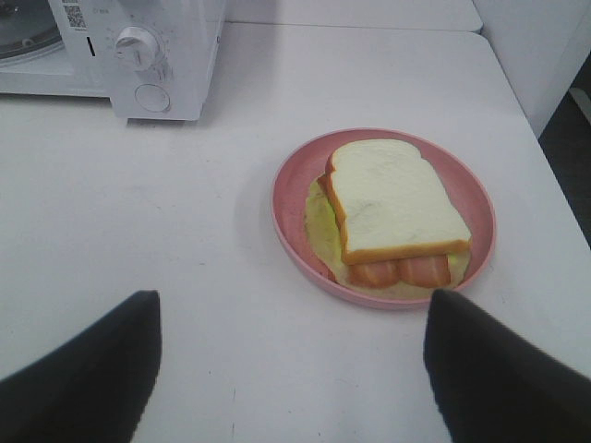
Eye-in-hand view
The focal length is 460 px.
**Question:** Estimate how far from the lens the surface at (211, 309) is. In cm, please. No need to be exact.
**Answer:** 39

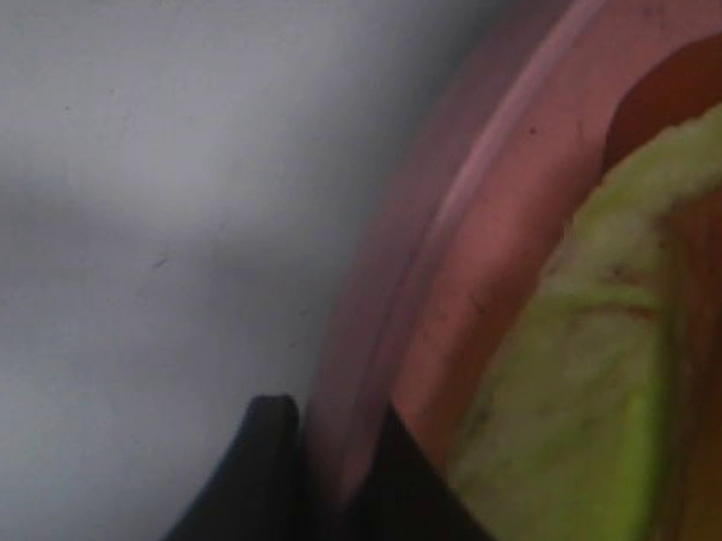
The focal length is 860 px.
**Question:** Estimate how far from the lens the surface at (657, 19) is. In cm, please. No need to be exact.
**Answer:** 12

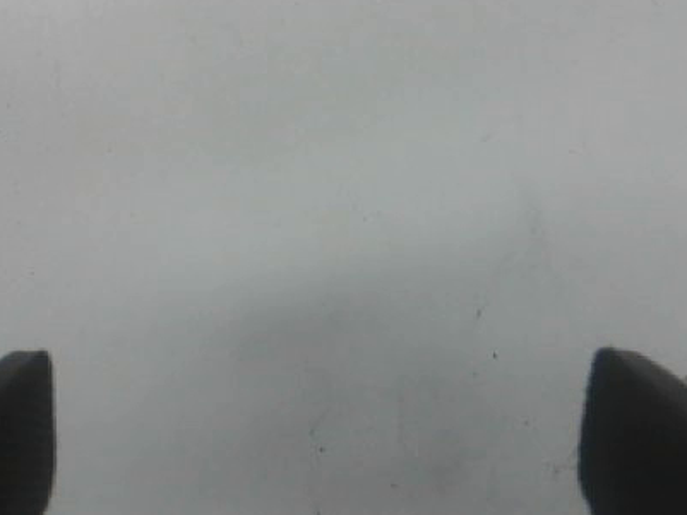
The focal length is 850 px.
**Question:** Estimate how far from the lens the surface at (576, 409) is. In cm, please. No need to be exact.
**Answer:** 29

